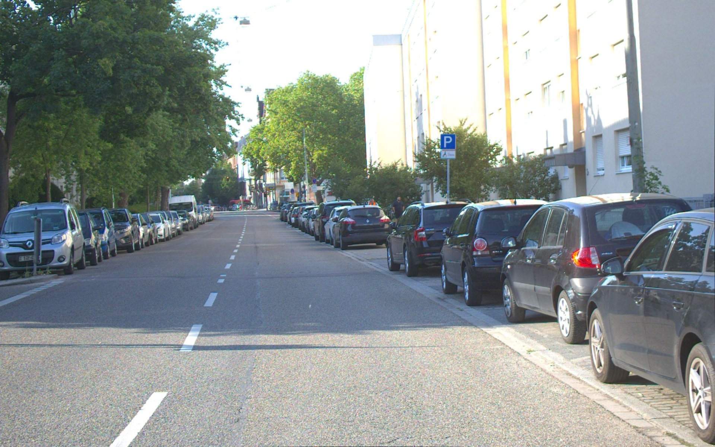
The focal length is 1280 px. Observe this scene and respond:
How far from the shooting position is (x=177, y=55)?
45.5 meters

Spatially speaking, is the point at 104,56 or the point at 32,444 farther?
the point at 104,56

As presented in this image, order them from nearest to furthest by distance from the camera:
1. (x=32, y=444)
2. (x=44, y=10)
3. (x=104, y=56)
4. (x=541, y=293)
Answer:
1. (x=32, y=444)
2. (x=541, y=293)
3. (x=104, y=56)
4. (x=44, y=10)

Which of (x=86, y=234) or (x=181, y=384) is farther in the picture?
(x=86, y=234)

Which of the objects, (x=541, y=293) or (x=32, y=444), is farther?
(x=541, y=293)

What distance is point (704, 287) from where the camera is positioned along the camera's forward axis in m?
8.16

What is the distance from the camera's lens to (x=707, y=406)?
26.5ft

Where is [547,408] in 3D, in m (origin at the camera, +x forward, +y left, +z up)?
(9.82, -1.49, -1.45)

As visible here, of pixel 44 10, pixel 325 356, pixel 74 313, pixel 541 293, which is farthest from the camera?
pixel 44 10

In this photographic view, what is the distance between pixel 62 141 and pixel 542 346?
4708 cm

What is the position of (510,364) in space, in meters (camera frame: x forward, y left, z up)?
(12.53, -1.53, -1.42)

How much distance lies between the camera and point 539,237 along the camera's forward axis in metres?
14.8

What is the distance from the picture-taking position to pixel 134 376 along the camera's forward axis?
39.5 ft

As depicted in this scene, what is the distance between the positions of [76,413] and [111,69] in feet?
115

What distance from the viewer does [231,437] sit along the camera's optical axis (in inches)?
340

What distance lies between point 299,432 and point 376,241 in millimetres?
33562

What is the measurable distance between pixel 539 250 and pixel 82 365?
5.42m

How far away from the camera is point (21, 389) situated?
36.6 ft

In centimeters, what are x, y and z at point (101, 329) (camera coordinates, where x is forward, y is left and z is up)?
(1655, 329, -143)

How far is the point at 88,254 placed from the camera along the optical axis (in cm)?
3179

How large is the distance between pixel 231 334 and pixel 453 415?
668 cm

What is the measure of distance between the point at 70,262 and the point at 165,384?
1925 cm

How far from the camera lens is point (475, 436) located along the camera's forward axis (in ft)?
28.8
